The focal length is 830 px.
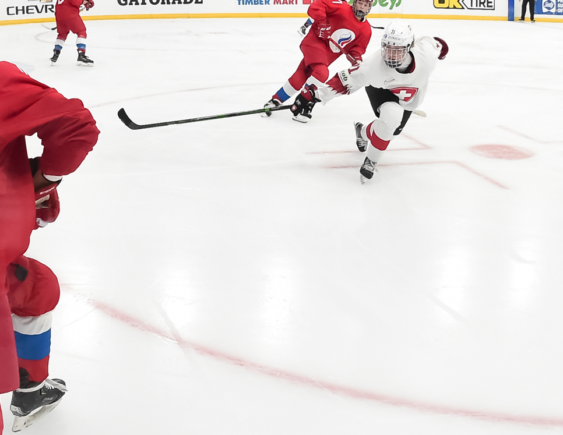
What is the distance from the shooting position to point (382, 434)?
119 inches

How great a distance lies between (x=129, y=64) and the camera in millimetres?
12764

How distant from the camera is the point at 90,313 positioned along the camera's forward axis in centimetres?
398

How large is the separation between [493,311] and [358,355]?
93cm

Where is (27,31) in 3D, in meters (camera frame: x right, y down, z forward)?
(-5.57, -4.08, 18.01)

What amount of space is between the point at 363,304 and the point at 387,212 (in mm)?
1672

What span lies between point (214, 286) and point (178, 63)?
353 inches

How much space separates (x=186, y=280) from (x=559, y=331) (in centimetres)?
189

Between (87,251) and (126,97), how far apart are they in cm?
539

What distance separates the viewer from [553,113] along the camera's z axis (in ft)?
31.7

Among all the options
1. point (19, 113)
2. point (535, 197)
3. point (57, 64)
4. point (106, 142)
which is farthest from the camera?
point (57, 64)

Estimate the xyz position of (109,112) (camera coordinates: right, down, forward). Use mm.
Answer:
(-1889, -1149, 9044)

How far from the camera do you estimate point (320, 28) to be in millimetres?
8416

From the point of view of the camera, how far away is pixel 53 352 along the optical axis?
3526mm

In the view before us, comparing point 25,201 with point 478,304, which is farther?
point 478,304

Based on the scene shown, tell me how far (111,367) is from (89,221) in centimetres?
213

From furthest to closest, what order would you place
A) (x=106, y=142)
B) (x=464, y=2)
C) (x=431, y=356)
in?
(x=464, y=2)
(x=106, y=142)
(x=431, y=356)

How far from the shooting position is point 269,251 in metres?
4.97

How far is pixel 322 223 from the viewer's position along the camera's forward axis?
5541 millimetres

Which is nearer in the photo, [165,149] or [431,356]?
[431,356]

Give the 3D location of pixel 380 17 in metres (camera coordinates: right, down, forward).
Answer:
(2.48, -5.07, 21.22)

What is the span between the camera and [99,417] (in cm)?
306

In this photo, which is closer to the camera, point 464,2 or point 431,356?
point 431,356
